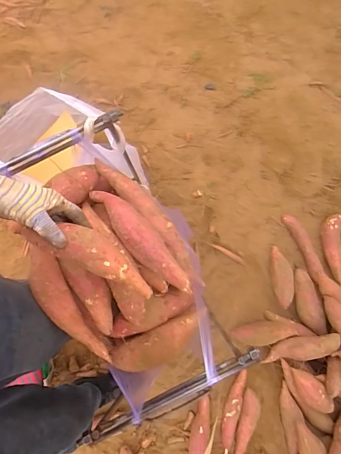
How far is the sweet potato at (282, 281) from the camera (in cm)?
113.2
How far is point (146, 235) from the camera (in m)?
0.53
